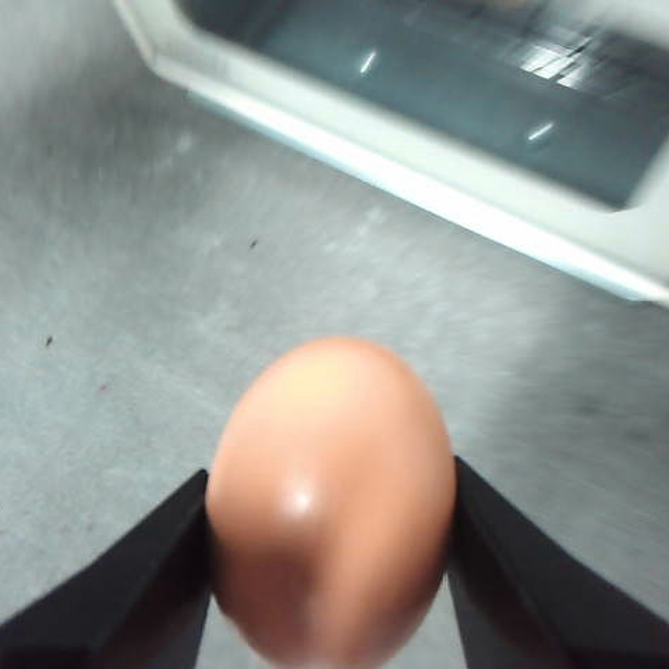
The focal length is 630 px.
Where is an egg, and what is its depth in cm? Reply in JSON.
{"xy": [332, 484], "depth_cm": 9.2}
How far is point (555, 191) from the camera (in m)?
0.26
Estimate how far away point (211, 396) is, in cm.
32.0
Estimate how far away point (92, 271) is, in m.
0.35
